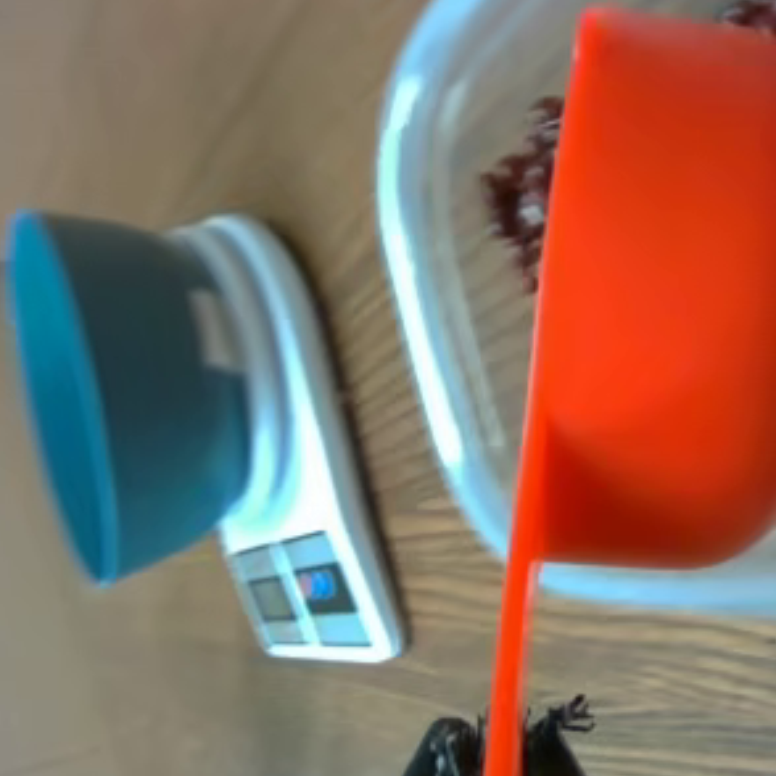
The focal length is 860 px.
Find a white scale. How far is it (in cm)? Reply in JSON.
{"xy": [296, 531], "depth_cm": 39.7}
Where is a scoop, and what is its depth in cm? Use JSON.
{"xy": [700, 223], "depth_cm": 8.9}
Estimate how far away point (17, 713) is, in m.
1.03
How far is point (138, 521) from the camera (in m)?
0.34
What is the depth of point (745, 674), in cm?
22.5
